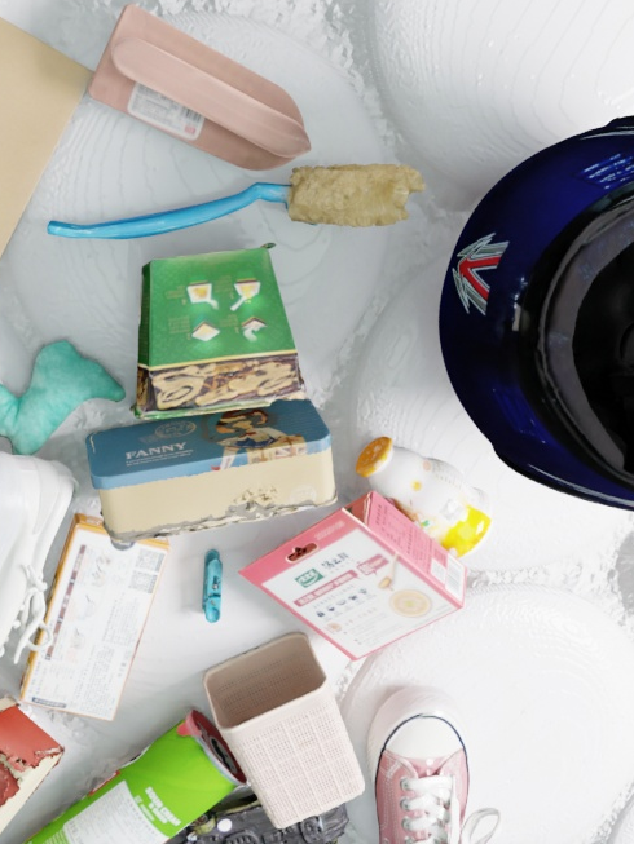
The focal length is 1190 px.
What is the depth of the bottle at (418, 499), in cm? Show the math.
Edges: (366, 445), (484, 538)
Physical span ≈ 11.2 cm
Span in pixels = √((484 - 366)² + (538 - 445)²) = 150 px
Depth = focal length × physical span / span in pixels = 1190 × 11.2 / 150 = 88.9 cm
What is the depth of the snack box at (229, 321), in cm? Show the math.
Edges: (219, 252), (219, 412)
Physical span ≈ 10.9 cm
Span in pixels = 412 - 252 = 160 px
Depth = focal length × physical span / span in pixels = 1190 × 10.9 / 160 = 81.1 cm
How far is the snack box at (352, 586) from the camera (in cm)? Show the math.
Edges: (240, 572), (466, 578)
Physical span ≈ 16.7 cm
Span in pixels = √((466 - 240)² + (578 - 572)²) = 226 px
Depth = focal length × physical span / span in pixels = 1190 × 16.7 / 226 = 87.9 cm
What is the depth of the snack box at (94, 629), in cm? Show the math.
Edges: (99, 520), (37, 707)
Physical span ≈ 14.9 cm
Span in pixels = √((99 - 37)² + (707 - 520)²) = 197 px
Depth = focal length × physical span / span in pixels = 1190 × 14.9 / 197 = 90.0 cm
